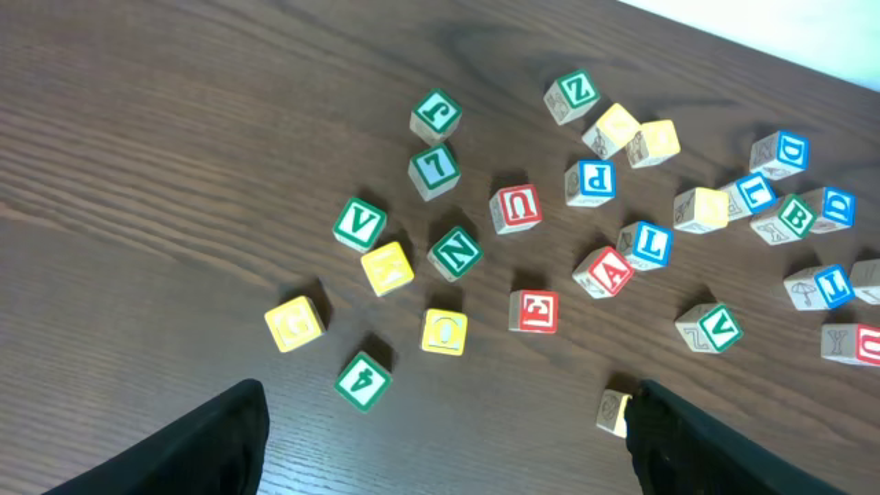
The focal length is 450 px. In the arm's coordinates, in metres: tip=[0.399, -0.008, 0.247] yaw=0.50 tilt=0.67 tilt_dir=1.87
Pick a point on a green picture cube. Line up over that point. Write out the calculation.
Green picture cube: pixel (457, 253)
Going straight down, the gripper lands at: (388, 358)
Error right in the image ≈ 0.048 m
Error up in the image ≈ 0.077 m
Image right, in the arm's axes = (cos(yaw), sin(yaw)) = (cos(0.50), sin(0.50)) = (0.878, 0.479)
Image up, in the arm's axes = (-sin(yaw), cos(yaw)) = (-0.479, 0.878)
Move = error right · image right + error up · image up = 0.048 · (0.878, 0.479) + 0.077 · (-0.479, 0.878) = (0.005, 0.091) m
New position = tip + move = (0.399, -0.008) + (0.005, 0.091) = (0.404, 0.083) m
Distance to move = √(0.005² + 0.091²) = 0.091 m
Lined up already (within 0.02 m)? 0.091 ≥ 0.02, so no
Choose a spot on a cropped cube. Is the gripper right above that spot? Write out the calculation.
Cropped cube: pixel (612, 131)
Going straight down, the gripper lands at: (388, 358)
Error right in the image ≈ 0.176 m
Error up in the image ≈ 0.183 m
Image right, in the arm's axes = (cos(yaw), sin(yaw)) = (cos(0.50), sin(0.50)) = (0.878, 0.479)
Image up, in the arm's axes = (-sin(yaw), cos(yaw)) = (-0.479, 0.878)
Move = error right · image right + error up · image up = 0.176 · (0.878, 0.479) + 0.183 · (-0.479, 0.878) = (0.067, 0.245) m
New position = tip + move = (0.399, -0.008) + (0.067, 0.245) = (0.466, 0.237) m
Distance to move = √(0.067² + 0.245²) = 0.254 m
Lined up (within 0.02 m)? 0.254 ≥ 0.02, so no
